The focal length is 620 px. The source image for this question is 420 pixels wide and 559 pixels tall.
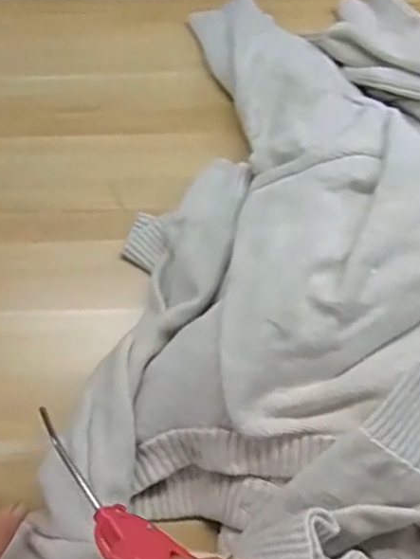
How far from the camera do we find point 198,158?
713 millimetres

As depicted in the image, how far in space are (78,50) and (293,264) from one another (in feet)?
1.50

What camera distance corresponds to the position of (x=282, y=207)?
553 mm

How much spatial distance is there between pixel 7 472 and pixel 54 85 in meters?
0.42

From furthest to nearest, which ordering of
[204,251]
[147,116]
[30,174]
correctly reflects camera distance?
[147,116] → [30,174] → [204,251]

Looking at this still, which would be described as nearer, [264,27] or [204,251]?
[204,251]

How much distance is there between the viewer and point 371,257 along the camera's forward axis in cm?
50.1

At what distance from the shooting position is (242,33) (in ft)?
2.50

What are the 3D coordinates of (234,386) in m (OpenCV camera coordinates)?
(0.019, 0.085, 0.499)

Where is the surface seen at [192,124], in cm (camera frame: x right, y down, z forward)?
(-2.1, -18.7, 75.9)

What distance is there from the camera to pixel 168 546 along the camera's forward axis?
444 mm

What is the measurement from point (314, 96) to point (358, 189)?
188 millimetres

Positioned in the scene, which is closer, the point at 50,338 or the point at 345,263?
the point at 345,263

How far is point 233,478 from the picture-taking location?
0.53 m

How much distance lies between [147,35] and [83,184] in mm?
258

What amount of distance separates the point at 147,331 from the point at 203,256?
0.10m

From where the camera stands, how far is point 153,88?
74.3 centimetres

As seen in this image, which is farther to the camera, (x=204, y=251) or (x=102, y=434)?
(x=204, y=251)

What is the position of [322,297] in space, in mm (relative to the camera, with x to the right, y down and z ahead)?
(89, 15, 498)

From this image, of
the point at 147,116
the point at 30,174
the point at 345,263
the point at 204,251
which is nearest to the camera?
the point at 345,263

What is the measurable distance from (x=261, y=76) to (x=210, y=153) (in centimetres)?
10.0

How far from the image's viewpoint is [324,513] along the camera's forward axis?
1.567ft

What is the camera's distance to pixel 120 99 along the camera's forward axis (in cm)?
74.0
